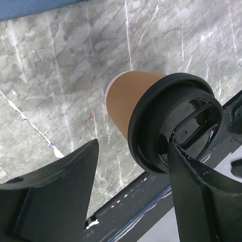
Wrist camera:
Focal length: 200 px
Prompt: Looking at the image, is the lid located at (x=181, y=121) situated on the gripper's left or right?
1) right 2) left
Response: 1

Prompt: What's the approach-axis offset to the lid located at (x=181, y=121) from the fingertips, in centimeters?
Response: 1.4 cm.

